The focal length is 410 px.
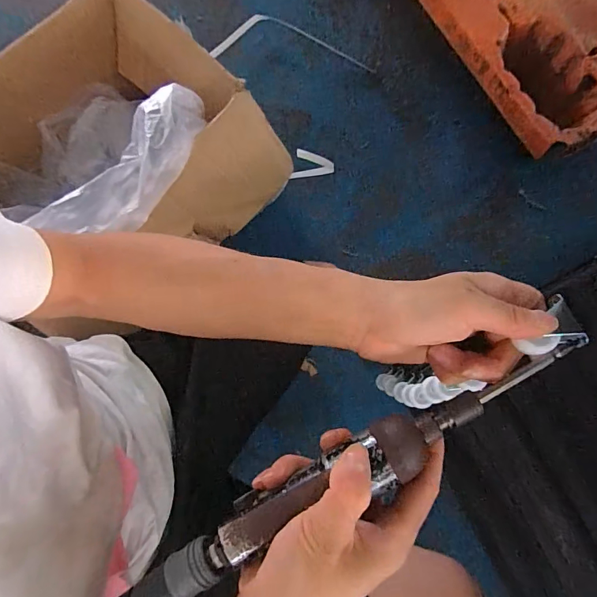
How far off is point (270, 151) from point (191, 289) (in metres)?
0.429

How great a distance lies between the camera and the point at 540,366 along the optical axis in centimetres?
25.6

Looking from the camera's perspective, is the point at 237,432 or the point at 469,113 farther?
the point at 469,113

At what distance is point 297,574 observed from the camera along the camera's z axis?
210mm

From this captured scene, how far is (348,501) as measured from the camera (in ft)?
0.691

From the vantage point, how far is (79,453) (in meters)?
0.328

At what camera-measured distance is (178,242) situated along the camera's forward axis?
12.74 inches

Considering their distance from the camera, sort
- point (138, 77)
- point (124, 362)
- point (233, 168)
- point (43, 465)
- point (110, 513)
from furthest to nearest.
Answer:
point (138, 77), point (233, 168), point (124, 362), point (110, 513), point (43, 465)

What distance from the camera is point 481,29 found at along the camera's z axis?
741mm

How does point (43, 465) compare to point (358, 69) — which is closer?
point (43, 465)

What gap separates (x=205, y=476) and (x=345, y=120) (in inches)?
29.38

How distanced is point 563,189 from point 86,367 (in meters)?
0.832

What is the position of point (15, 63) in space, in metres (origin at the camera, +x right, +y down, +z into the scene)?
(-0.450, -0.371, 0.689)

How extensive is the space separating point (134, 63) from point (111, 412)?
58.8 centimetres

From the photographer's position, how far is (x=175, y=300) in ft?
1.017

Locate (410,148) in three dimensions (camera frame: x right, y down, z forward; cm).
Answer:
(23.5, -31.0, 85.6)

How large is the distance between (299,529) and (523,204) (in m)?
0.783

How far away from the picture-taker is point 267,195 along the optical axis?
2.209 feet

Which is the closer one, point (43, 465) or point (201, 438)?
point (43, 465)

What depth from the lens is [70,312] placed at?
32.6 cm

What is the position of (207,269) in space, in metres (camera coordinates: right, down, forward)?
(-0.066, -0.020, 0.301)

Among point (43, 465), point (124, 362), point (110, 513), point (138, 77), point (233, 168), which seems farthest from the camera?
point (138, 77)

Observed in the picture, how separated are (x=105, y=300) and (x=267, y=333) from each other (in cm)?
12.7
